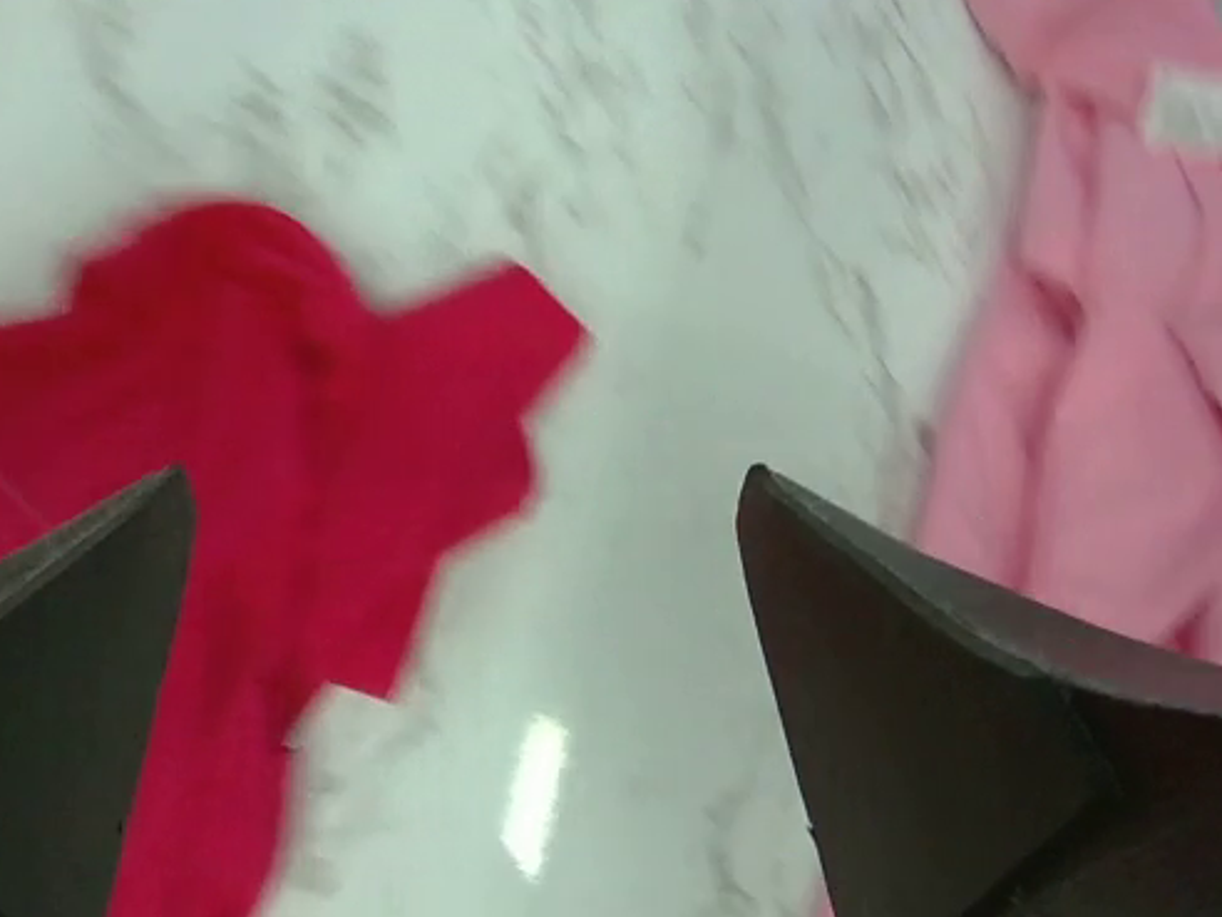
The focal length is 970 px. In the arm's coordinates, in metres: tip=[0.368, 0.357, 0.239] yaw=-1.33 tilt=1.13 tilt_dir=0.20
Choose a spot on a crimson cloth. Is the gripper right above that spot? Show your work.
Crimson cloth: at (343, 436)
Spot straight below the gripper: (416, 567)
Offset right in the image ≈ -0.027 m
Offset up in the image ≈ 0.046 m
Image right, in the arm's axes = (cos(yaw), sin(yaw)) = (cos(-1.33), sin(-1.33)) = (0.238, -0.971)
Image up, in the arm's axes = (-sin(yaw), cos(yaw)) = (0.971, 0.238)
Move = offset right · image right + offset up · image up = -0.027 · (0.238, -0.971) + 0.046 · (0.971, 0.238) = (0.038, 0.037) m
New position = tip + move = (0.368, 0.357) + (0.038, 0.037) = (0.406, 0.394) m
Distance to move = √(0.038² + 0.037²) = 0.053 m
Lined up (within 0.02 m)? 0.053 ≥ 0.02, so no
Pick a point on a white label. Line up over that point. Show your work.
White label: at (1200, 113)
Spot straight below the gripper: (416, 567)
Offset right in the image ≈ 0.312 m
Offset up in the image ≈ 0.176 m
Image right, in the arm's axes = (cos(yaw), sin(yaw)) = (cos(-1.33), sin(-1.33)) = (0.238, -0.971)
Image up, in the arm's axes = (-sin(yaw), cos(yaw)) = (0.971, 0.238)
Move = offset right · image right + offset up · image up = 0.312 · (0.238, -0.971) + 0.176 · (0.971, 0.238) = (0.245, -0.261) m
New position = tip + move = (0.368, 0.357) + (0.245, -0.261) = (0.613, 0.096) m
Distance to move = √(0.245² + (-0.261)²) = 0.358 m
Already lined up (within 0.02 m)? 0.358 ≥ 0.02, so no
